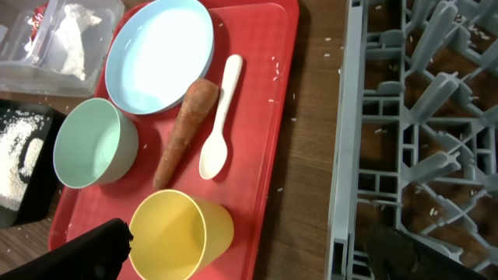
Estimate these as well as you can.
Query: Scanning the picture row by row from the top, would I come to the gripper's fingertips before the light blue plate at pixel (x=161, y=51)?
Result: No.
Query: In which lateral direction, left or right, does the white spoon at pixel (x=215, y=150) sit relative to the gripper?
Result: In the photo, the white spoon is found to the left of the gripper.
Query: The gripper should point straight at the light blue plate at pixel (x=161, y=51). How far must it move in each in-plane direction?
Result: The horizontal and vertical correction to target the light blue plate is 12.9 cm to the left and 3.4 cm up.
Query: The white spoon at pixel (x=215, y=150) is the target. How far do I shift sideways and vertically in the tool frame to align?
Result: The alignment correction needed for the white spoon at pixel (x=215, y=150) in the gripper frame is 3.8 cm to the left and 6.2 cm down.
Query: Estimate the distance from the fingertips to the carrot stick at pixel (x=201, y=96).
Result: The gap from the gripper tips to the carrot stick is around 21.8 cm.
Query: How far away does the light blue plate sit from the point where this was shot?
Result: Seen from the camera, the light blue plate lies at a depth of 37.3 cm.
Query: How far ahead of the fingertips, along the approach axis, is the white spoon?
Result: Along the tool axis, the white spoon sits beyond the tool tip by 18.8 cm.
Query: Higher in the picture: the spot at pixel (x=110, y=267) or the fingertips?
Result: In the picture, the fingertips appear higher than the spot at pixel (x=110, y=267).
